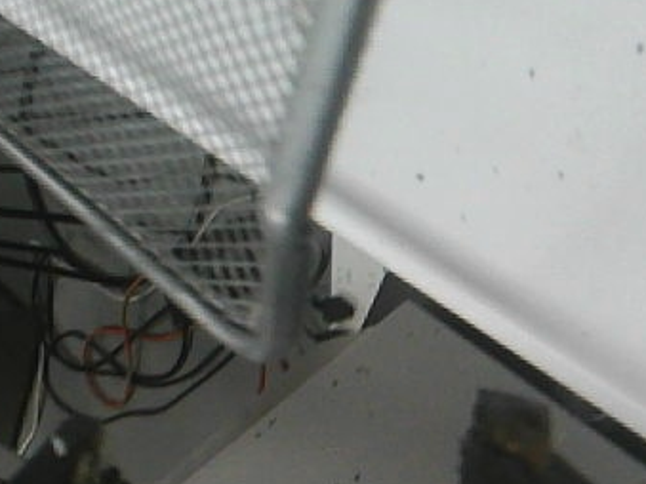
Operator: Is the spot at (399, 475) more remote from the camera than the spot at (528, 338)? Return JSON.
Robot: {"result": true}
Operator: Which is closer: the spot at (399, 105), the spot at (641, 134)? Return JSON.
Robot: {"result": "spot at (641, 134)"}
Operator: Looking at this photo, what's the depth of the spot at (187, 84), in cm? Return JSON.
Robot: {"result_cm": 28.7}
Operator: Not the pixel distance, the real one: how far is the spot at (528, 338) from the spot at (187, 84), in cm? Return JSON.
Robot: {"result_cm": 13.0}
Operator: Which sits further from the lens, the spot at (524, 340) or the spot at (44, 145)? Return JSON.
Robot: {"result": "spot at (524, 340)"}
